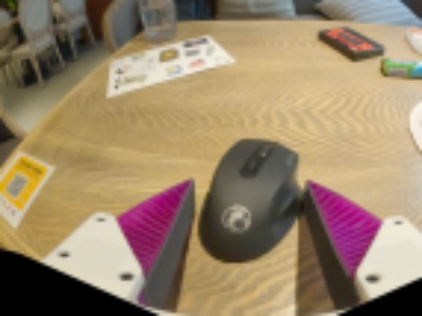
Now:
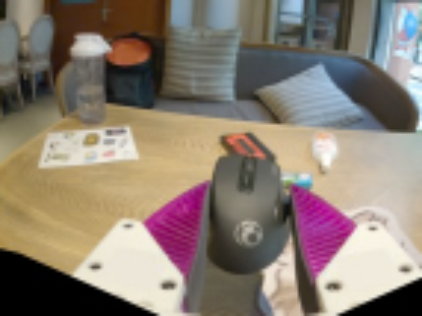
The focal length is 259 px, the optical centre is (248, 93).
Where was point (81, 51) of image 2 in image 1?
out of view
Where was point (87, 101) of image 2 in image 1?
[153, 19]
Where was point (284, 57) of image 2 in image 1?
out of view
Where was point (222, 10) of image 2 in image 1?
out of view
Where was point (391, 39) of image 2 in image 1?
out of view
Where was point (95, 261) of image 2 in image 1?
on the gripper
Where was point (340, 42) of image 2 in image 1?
out of view
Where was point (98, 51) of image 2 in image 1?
out of view
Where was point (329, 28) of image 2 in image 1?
out of view
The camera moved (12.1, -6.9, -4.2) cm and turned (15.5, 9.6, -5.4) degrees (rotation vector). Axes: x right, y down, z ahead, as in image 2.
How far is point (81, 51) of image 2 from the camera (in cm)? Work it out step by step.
In image 1: out of view, so can't triangulate
Estimated depth ~ 50.4 cm
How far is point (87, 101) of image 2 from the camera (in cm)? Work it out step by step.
In image 1: (153, 19)
Lens distortion: too large to triangulate
Estimated depth ~ 54.6 cm
